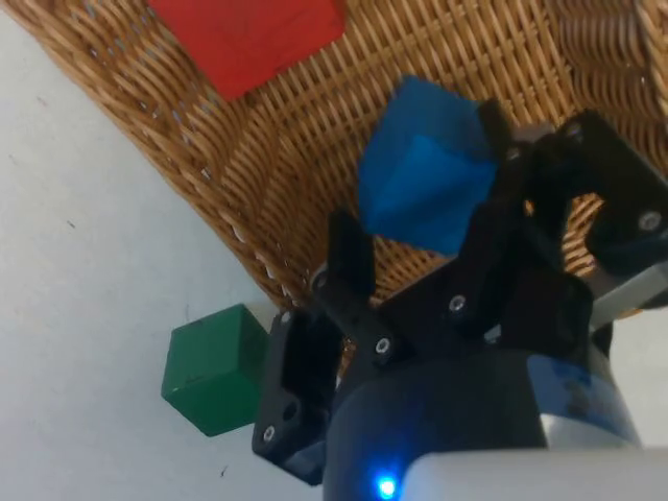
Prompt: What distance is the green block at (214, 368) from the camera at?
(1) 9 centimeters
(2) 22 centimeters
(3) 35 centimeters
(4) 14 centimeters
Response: (3)

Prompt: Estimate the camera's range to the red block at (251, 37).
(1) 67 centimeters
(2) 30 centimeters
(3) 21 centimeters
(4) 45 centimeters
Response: (3)

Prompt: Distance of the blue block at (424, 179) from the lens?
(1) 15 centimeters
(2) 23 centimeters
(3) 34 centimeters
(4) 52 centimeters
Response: (2)

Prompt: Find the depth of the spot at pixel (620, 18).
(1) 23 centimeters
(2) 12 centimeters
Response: (1)

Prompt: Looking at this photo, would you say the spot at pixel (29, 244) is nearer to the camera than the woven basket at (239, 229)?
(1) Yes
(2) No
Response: (2)

